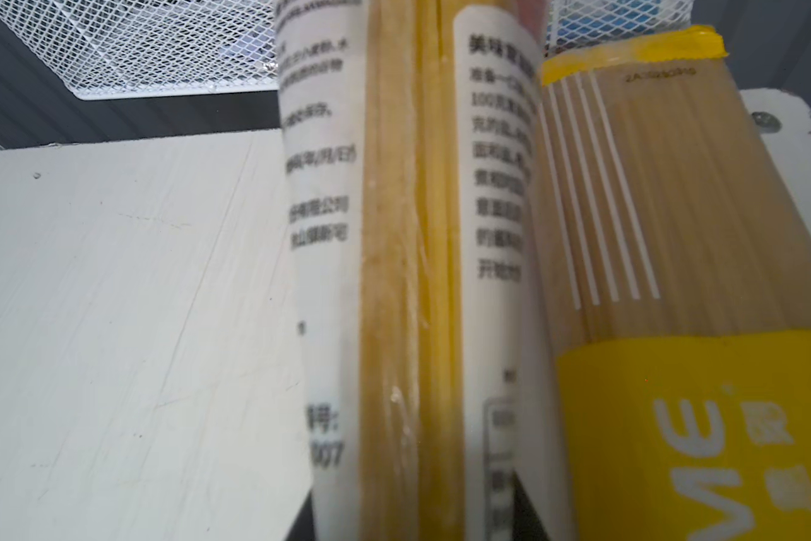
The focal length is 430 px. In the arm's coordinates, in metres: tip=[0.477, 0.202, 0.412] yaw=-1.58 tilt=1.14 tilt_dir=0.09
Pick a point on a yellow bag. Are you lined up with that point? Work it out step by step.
Yellow bag: pixel (721, 365)
Going straight down, the gripper lands at: (446, 485)
Gap right in the picture ≈ 0.079 m
Gap up in the picture ≈ 0.020 m
Picture right, in the arm's axes = (cos(yaw), sin(yaw)) = (cos(-1.58), sin(-1.58)) = (-0.009, -1.000)
Picture up, in the arm's axes = (-sin(yaw), cos(yaw)) = (1.000, -0.009)
Move = gap right · picture right + gap up · picture up = 0.079 · (-0.009, -1.000) + 0.020 · (1.000, -0.009) = (0.019, -0.079) m
New position = tip + move = (0.477, 0.202) + (0.019, -0.079) = (0.496, 0.123) m
Length of the move = √(0.019² + (-0.079)²) = 0.081 m
Lined up (within 0.02 m)? 0.081 ≥ 0.02, so no
